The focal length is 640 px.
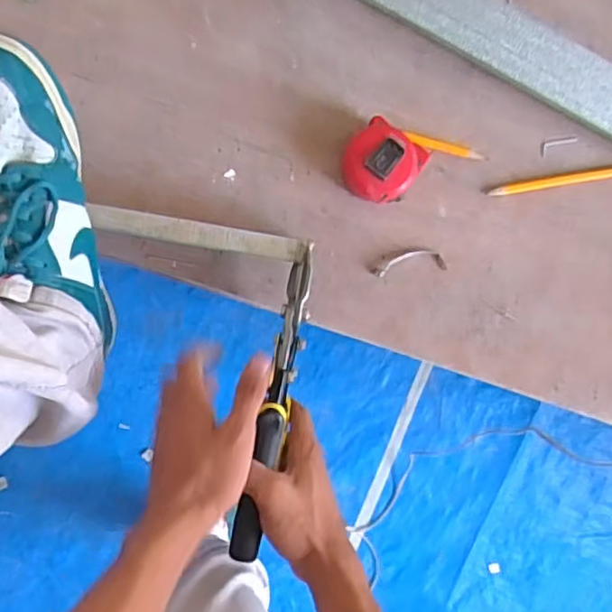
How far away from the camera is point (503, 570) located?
1363 millimetres

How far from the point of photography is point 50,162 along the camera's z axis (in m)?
0.45

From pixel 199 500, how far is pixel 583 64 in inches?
18.83

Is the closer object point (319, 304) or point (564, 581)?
point (319, 304)

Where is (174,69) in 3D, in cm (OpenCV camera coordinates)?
(-11.5, -20.7, 56.4)

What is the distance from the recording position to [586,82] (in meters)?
0.56

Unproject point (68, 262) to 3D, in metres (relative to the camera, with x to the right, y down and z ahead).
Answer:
(-0.173, -0.032, 0.470)

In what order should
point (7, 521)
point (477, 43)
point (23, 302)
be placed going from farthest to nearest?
1. point (7, 521)
2. point (477, 43)
3. point (23, 302)

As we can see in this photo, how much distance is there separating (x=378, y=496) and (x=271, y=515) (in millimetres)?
925

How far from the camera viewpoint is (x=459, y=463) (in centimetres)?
135.9

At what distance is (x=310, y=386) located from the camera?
1.31 m

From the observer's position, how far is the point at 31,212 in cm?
44.2

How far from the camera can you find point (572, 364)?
1.980 ft

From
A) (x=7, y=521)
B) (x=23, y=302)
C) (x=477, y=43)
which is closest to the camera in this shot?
(x=23, y=302)

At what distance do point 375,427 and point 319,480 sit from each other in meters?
0.87

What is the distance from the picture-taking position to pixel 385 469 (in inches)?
52.41

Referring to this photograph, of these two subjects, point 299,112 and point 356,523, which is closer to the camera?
point 299,112

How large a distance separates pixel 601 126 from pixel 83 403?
488mm

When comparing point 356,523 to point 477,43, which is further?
point 356,523

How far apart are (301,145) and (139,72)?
0.15 m

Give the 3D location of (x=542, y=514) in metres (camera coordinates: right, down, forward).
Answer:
(0.506, 0.448, 1.381)

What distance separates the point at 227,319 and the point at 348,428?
336 mm

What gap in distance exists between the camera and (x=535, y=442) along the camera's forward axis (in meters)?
1.37
